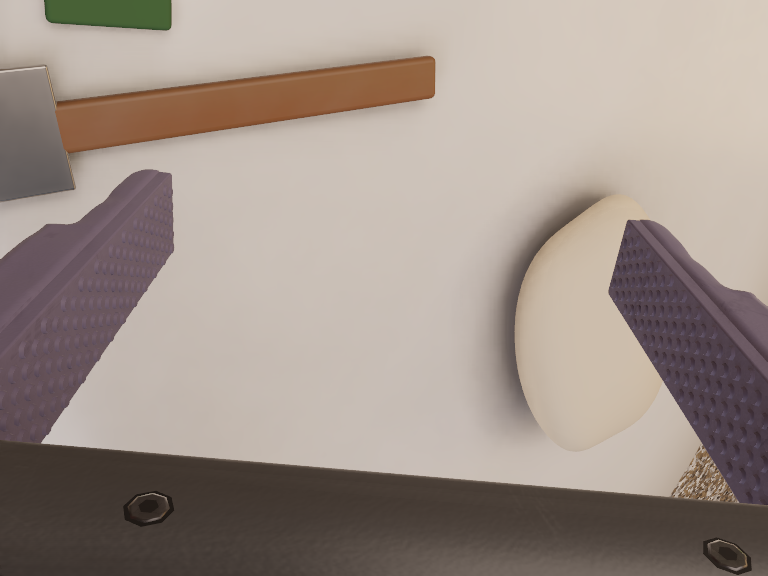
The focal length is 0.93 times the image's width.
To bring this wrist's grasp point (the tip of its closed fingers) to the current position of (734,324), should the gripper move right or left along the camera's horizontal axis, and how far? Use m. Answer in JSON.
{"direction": "right", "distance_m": 0.068}

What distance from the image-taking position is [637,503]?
0.259 feet

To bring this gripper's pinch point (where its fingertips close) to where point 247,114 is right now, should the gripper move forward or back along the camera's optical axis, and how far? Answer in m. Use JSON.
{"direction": "forward", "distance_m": 0.130}

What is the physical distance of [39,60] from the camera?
295 mm

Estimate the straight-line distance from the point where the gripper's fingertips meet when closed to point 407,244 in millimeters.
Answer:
223

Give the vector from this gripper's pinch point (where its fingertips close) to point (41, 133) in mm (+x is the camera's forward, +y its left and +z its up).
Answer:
(92, 147, 49)

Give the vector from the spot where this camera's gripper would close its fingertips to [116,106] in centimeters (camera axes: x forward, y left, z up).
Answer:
(10.2, 11.9, 6.3)

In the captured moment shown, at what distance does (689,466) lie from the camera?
0.798 metres

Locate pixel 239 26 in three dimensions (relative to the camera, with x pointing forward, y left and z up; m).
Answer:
(0.327, 0.066, 0.119)

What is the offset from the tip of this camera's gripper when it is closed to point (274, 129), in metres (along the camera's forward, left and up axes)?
(0.149, 0.058, 0.063)

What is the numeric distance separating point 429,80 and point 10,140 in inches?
7.90

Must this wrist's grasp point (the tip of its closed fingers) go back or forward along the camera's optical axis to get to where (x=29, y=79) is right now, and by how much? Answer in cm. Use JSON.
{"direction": "forward", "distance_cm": 8.2}

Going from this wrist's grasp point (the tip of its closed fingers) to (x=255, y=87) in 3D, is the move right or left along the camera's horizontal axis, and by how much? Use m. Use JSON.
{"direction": "left", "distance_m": 0.064}

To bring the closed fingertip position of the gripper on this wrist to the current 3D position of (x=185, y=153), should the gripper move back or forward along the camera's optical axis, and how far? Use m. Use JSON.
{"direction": "forward", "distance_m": 0.132}

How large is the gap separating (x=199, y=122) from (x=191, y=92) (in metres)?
0.014

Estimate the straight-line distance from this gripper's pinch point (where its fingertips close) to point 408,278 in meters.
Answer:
0.235

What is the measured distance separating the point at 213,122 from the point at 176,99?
2.0cm

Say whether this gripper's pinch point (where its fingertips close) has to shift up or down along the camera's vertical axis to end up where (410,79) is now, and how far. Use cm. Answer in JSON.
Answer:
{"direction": "up", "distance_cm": 9.2}

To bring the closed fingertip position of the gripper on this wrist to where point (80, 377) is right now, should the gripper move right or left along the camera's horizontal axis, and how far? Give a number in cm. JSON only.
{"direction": "left", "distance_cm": 6.5}

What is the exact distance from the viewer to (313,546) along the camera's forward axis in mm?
69
